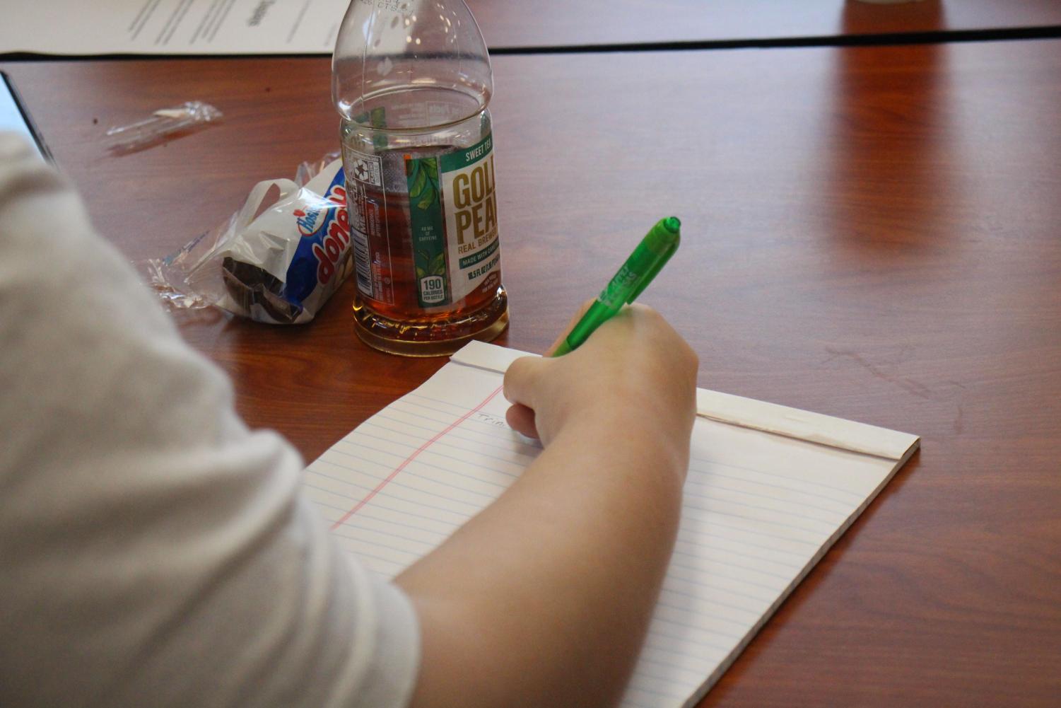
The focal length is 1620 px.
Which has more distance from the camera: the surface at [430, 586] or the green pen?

Looks like the green pen.

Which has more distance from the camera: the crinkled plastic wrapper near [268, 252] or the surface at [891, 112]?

Looks like the surface at [891, 112].

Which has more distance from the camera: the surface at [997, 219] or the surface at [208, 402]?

Looks like the surface at [997, 219].

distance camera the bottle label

The bottle label sits about 0.736 m away.

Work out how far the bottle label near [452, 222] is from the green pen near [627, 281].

About 0.093 m apart.

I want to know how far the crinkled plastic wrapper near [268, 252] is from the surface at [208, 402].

About 0.291 m.

